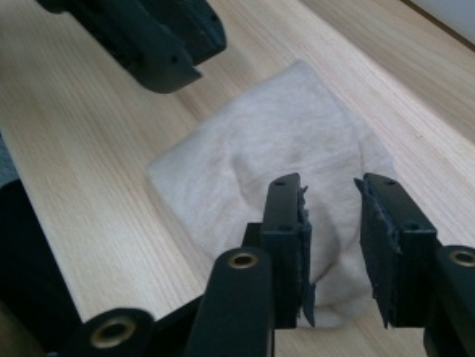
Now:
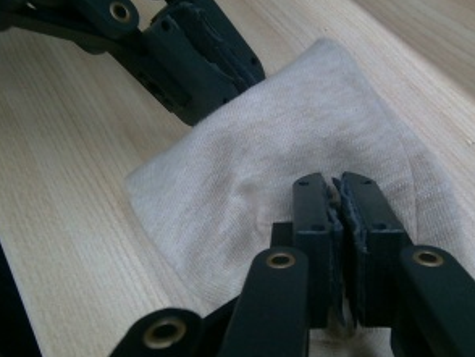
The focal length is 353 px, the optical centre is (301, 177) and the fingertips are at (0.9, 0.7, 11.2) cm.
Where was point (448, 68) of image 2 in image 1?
[403, 77]
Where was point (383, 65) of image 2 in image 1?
[352, 76]
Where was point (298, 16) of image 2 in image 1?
[281, 35]
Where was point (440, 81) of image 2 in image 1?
[396, 88]
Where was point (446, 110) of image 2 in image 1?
[400, 111]
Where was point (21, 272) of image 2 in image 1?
[56, 240]
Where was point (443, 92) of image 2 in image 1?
[399, 97]
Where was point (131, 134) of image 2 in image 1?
[144, 133]
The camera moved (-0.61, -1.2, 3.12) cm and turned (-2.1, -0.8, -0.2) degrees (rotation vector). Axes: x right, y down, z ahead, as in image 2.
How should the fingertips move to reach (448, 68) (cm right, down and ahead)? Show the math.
In image 1: (403, 77)
Lens distortion: small
Corrected for the turn = (403, 77) rotated by (2.1, 0.8, 0.2) degrees = (410, 63)
Parallax in x = 410 - 448 = -38 px
Pixels from centre = 410 - 301 = 109 px
Depth = (focal length · move right - pixels from centre · move ahead) / parallax = (353 · (-0.61) - 109 · 3.12) / (-38) = (-215.33 - 340.08) / (-38) = -555.41 / (-38) = 14.6 cm
Right of the camera = (x - centre x) · depth / focal length = (448 - 301) · 14.6 / 353 = 6.1 cm
Down from the camera = (y - centre y) · depth / focal length = (68 - 177) · 14.6 / 353 = -4.5 cm
From the fingertips = (right, down, depth) - fingertips = (6.1, -4.5, 14.6) - (0.9, 0.7, 11.2) = (5.2, -5.2, 3.4) cm
If I closed now, would that point be between the fingertips? no
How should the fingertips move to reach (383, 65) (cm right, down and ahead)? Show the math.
In image 1: (352, 76)
Lens distortion: small
Corrected for the turn = (352, 76) rotated by (2.1, 0.8, 0.2) degrees = (358, 62)
Parallax in x = 358 - 383 = -25 px
Pixels from centre = 358 - 301 = 57 px
Depth = (focal length · move right - pixels from centre · move ahead) / parallax = (353 · (-0.61) - 57 · 3.12) / (-25) = (-215.33 - 177.84) / (-25) = -393.17 / (-25) = 15.7 cm
Right of the camera = (x - centre x) · depth / focal length = (383 - 301) · 15.7 / 353 = 3.6 cm
Down from the camera = (y - centre y) · depth / focal length = (65 - 177) · 15.7 / 353 = -5.0 cm
From the fingertips = (right, down, depth) - fingertips = (3.6, -5.0, 15.7) - (0.9, 0.7, 11.2) = (2.7, -5.7, 4.5) cm
If I closed now, would that point be between the fingertips? no
